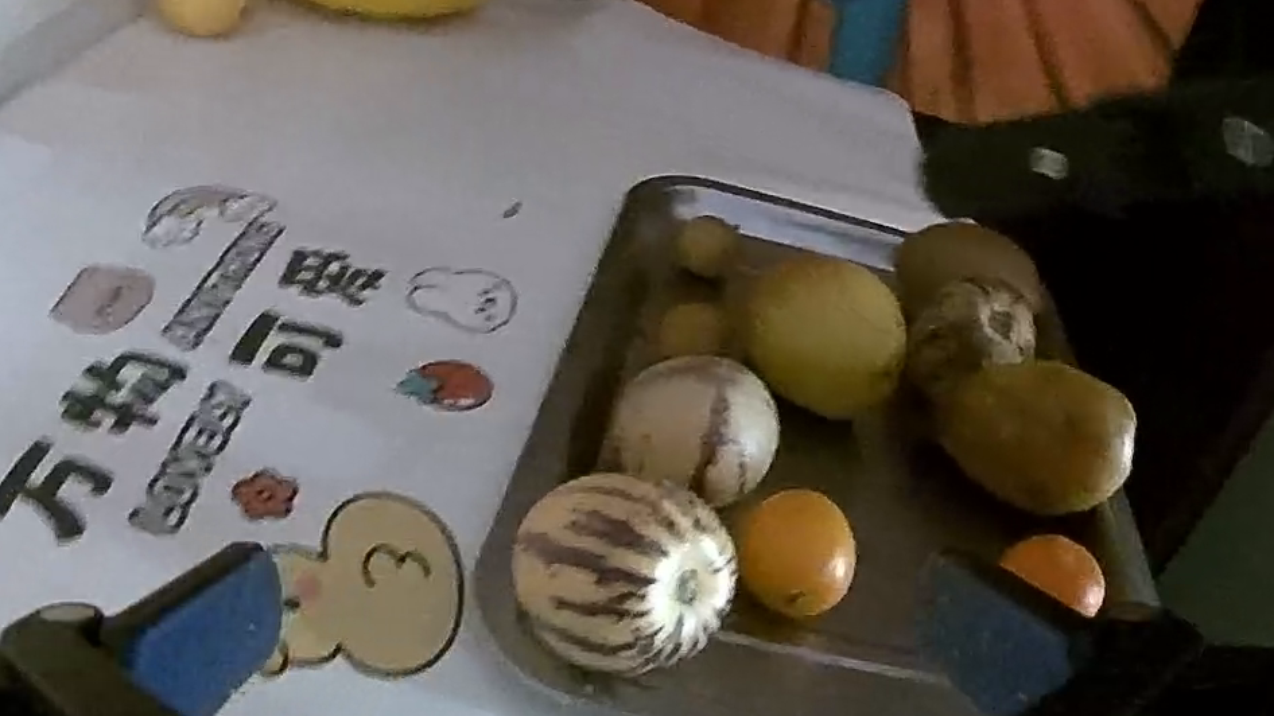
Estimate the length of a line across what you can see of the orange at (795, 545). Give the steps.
Actual span ≈ 3.5 cm
Edges: (795, 490), (795, 617)
Span in the image = 617 − 490 = 127 px
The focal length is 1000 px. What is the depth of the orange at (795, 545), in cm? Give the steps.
Distance from the camera = focal length × actual span ÷ span in the image = 1000 × 3.5 ÷ 127 = 27.6 cm
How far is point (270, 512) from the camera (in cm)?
26.3
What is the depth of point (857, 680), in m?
0.251
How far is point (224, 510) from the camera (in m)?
0.258
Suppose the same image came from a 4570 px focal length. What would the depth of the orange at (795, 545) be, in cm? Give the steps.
Distance from the camera = focal length × actual span ÷ span in the image = 4570 × 3.5 ÷ 127 = 125.9 cm
